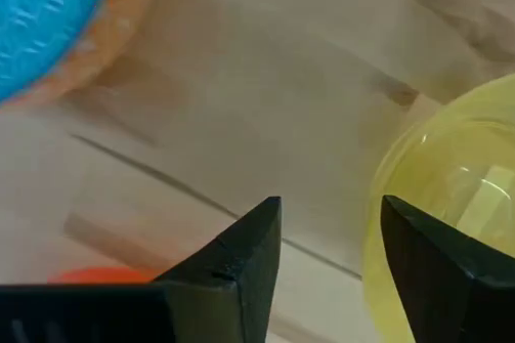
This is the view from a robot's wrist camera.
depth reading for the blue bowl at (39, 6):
3.5 inches
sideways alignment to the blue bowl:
left 3.2 inches
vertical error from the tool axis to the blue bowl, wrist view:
up 2.5 inches
